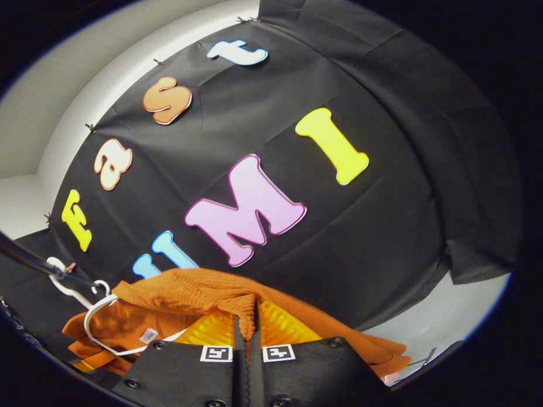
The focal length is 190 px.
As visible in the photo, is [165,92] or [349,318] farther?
[349,318]

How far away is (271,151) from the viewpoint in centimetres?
57.9

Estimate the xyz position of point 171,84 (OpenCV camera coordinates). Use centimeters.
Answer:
(-39.3, -58.1, 55.0)

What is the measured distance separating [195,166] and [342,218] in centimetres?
53.4

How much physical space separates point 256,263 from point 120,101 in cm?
101.9

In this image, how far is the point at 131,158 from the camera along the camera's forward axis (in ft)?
1.845

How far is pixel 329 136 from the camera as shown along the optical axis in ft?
1.906

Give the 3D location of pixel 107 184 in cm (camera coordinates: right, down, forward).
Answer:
(-68.1, -9.9, 55.9)

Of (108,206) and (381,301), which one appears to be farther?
(381,301)

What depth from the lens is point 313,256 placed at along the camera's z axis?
1.997 ft

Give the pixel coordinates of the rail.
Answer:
(3, 242)

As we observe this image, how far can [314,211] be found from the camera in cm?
59.4

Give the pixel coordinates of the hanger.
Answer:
[86, 321]

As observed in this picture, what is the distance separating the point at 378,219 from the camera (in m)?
0.613

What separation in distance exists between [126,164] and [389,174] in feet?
3.345

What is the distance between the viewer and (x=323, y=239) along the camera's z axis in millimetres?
604

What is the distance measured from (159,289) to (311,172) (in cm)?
55.2

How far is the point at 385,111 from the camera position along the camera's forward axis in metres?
0.585
